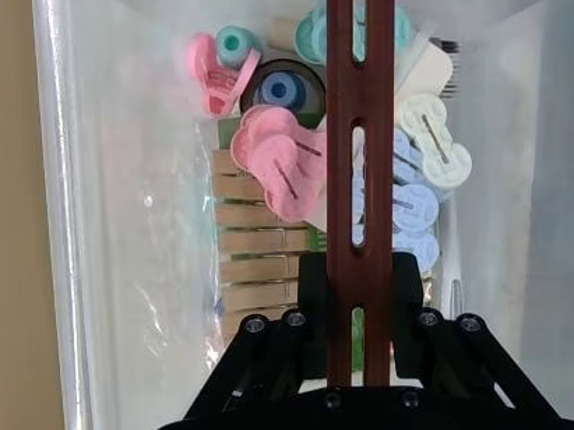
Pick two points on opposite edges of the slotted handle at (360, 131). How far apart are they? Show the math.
True size ≈ 1.8 cm
Edge pixels: (328, 131), (393, 131)
Apparent size = 393 - 328 = 65 px
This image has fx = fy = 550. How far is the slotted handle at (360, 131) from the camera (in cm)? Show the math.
Depth = focal length × true size / apparent size = 550 × 1.8 / 65 = 15.2 cm
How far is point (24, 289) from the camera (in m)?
0.408
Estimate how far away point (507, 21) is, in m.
0.288
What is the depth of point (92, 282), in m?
0.210
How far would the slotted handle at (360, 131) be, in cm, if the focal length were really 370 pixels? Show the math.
Depth = focal length × true size / apparent size = 370 × 1.8 / 65 = 10.2 cm
